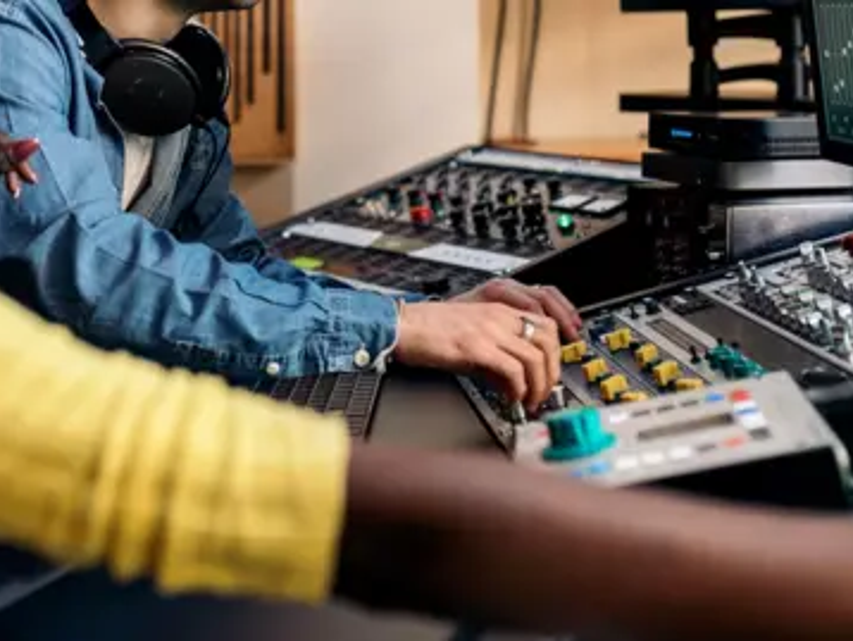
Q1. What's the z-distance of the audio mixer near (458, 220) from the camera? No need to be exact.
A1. Roughly 296 cm

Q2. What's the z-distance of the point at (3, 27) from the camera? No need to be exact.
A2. Roughly 219 cm

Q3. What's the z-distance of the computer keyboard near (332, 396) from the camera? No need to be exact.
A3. Roughly 227 cm

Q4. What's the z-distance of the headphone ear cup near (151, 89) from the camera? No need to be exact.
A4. Roughly 246 cm

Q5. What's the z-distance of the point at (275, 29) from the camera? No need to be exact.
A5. Roughly 361 cm

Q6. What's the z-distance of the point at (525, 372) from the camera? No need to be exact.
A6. Roughly 211 cm

